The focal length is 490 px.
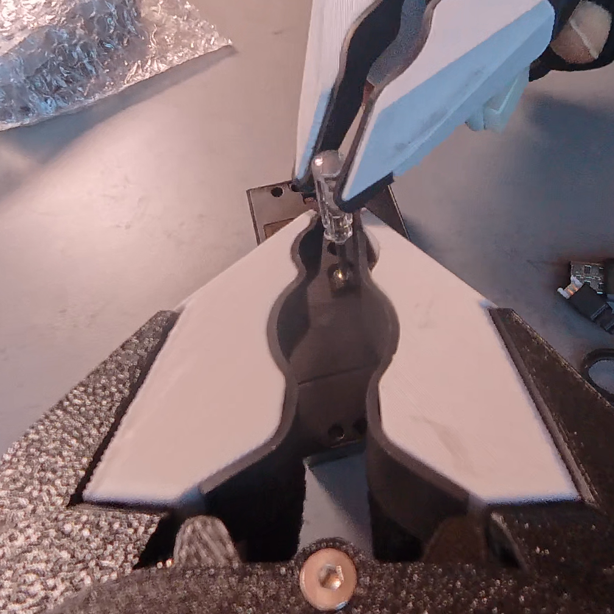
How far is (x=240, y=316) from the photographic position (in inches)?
3.82

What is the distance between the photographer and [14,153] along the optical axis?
24.2cm

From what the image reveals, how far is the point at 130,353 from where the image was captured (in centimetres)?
9.0

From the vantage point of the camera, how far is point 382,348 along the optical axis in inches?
4.04

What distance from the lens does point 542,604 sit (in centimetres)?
5.1

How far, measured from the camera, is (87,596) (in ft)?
0.187

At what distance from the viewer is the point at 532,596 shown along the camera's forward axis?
5.2 centimetres
